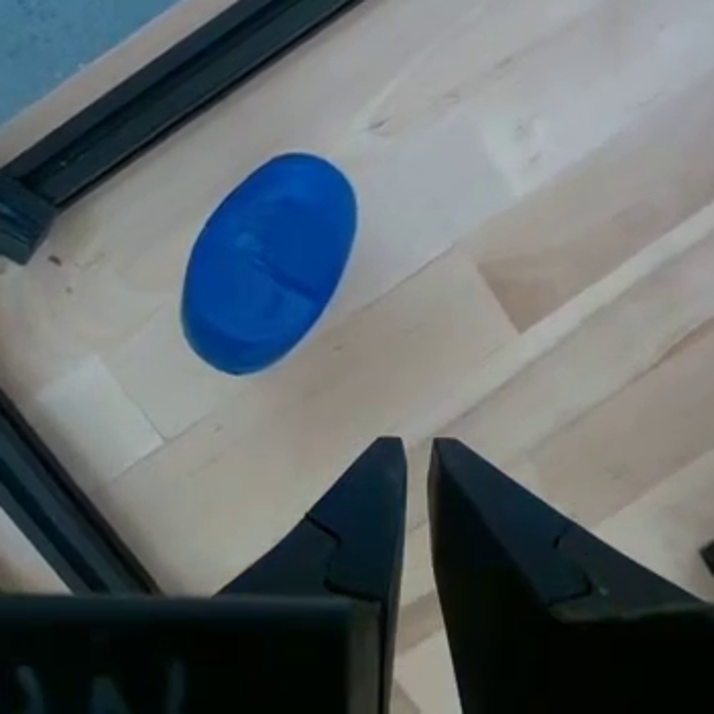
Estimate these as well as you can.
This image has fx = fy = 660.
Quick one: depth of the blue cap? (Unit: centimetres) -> 18 cm
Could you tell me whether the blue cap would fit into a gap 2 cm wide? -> No
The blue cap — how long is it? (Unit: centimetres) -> 7 cm
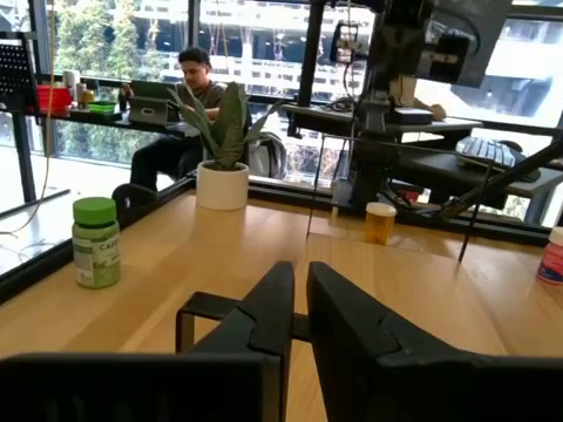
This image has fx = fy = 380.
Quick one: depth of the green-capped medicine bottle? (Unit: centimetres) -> 41 cm
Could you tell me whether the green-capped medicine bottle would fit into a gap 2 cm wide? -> No
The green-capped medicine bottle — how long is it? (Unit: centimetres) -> 10 cm
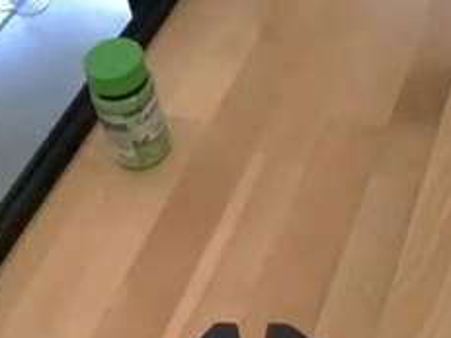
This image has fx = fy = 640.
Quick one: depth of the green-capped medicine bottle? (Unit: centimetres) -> 45 cm
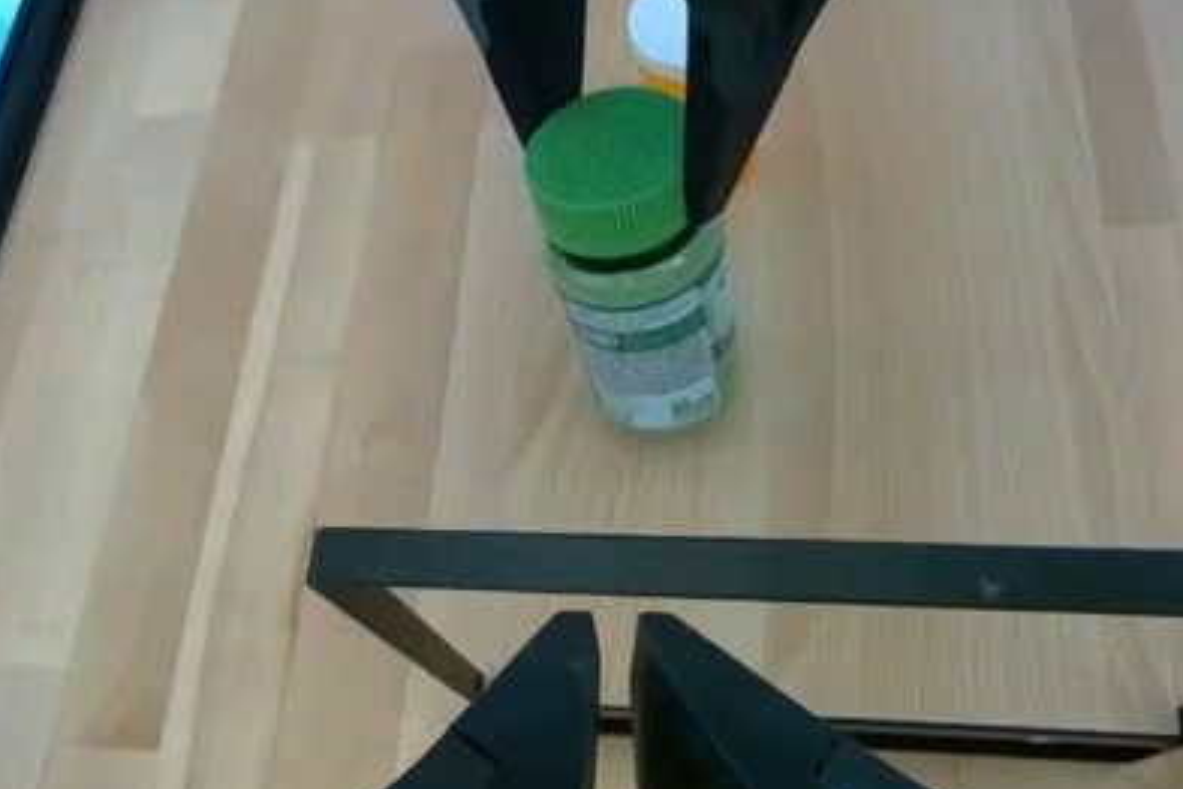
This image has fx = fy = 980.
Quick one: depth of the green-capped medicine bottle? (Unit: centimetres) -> 25 cm
